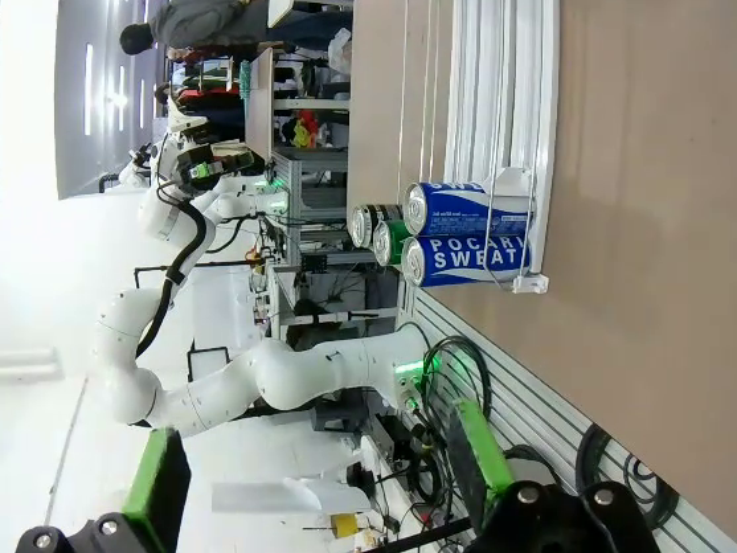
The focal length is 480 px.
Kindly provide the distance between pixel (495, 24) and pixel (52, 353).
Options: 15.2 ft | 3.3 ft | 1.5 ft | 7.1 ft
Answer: 15.2 ft
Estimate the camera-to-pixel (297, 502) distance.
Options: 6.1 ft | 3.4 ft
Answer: 3.4 ft
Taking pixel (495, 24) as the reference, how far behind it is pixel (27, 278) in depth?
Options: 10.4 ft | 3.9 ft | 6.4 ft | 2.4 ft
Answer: 10.4 ft
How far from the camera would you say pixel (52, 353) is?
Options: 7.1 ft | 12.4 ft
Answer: 12.4 ft
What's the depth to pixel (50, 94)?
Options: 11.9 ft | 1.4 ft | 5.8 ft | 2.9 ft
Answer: 11.9 ft
